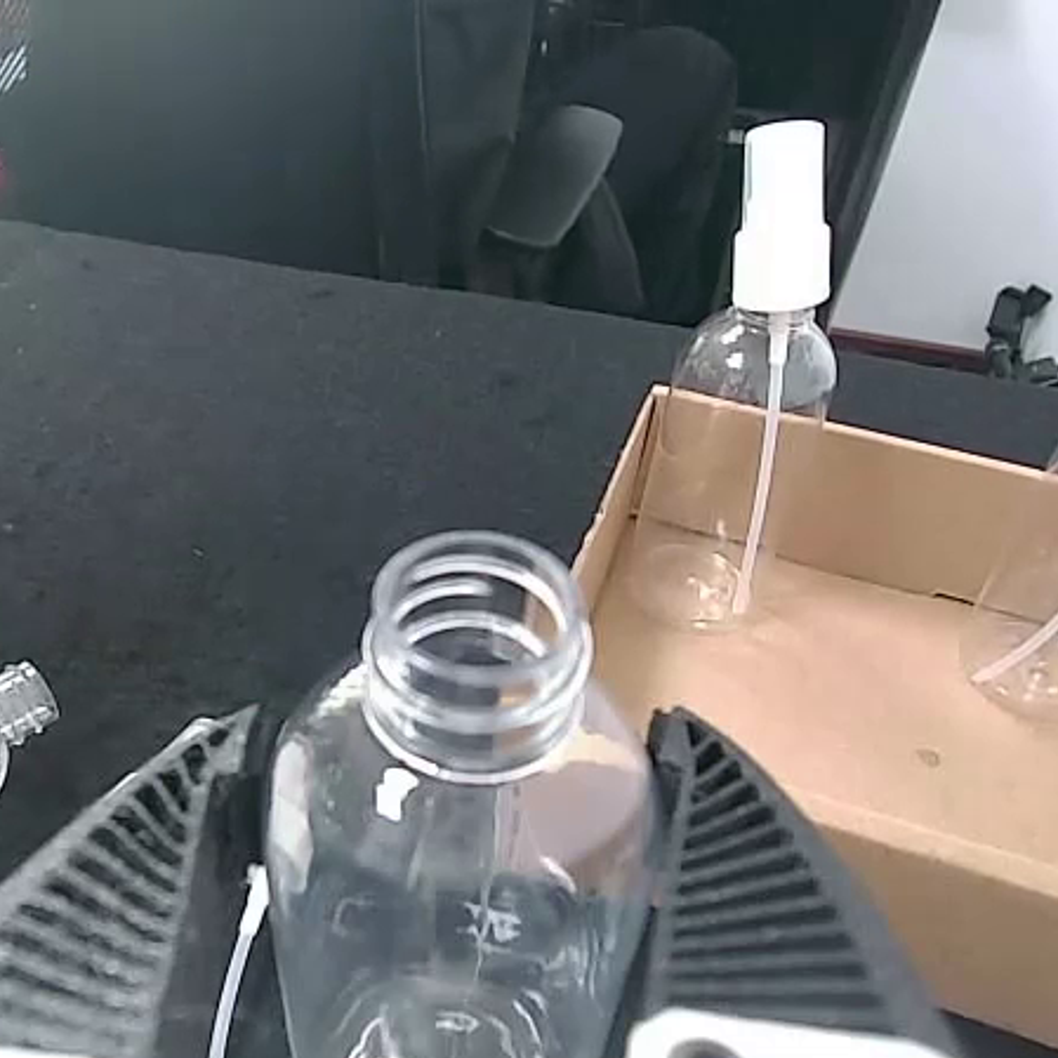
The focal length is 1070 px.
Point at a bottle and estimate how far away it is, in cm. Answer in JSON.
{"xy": [463, 823], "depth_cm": 10.5}
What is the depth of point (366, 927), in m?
0.110
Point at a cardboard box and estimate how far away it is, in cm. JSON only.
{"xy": [993, 825], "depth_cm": 27.5}
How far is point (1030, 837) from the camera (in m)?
0.272
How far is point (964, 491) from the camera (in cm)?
31.5
